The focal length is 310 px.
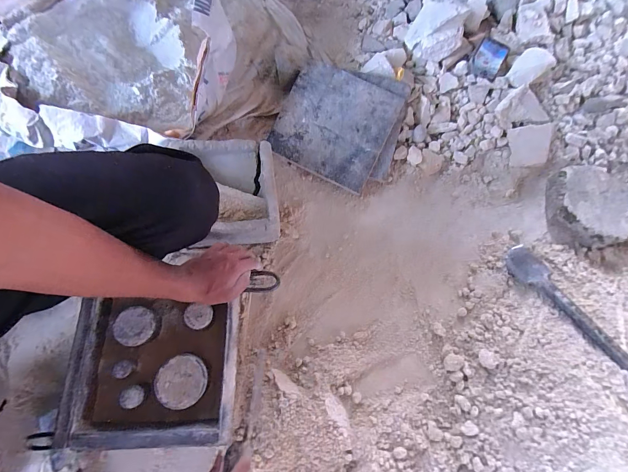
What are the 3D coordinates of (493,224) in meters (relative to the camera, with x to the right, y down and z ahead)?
(0.418, -0.028, 0.748)

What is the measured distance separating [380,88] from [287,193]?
32.8 centimetres

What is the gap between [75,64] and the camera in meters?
0.657

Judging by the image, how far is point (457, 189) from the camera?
762mm

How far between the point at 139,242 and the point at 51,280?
10.6 cm

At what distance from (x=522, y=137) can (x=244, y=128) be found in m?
0.666

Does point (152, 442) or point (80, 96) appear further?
point (80, 96)

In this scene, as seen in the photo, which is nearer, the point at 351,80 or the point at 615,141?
the point at 351,80

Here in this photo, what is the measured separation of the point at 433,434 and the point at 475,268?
1.116 ft

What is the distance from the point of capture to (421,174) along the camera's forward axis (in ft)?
2.504

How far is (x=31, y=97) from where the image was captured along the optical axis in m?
0.639

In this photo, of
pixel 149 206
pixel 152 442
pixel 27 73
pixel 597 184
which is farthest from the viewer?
pixel 597 184

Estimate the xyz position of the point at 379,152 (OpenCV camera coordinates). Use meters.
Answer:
(0.151, -0.195, 0.728)

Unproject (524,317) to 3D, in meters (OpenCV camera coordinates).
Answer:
(0.421, 0.163, 0.647)

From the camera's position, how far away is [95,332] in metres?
0.474

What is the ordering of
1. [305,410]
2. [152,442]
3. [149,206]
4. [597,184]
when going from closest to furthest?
[149,206] → [152,442] → [305,410] → [597,184]

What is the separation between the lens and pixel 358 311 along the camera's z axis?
0.648 metres

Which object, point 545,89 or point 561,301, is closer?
point 561,301

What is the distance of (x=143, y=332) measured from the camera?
0.472 m

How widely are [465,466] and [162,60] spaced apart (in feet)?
3.473

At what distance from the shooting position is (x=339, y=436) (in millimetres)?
549

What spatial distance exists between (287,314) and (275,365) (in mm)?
97

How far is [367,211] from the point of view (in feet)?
2.353
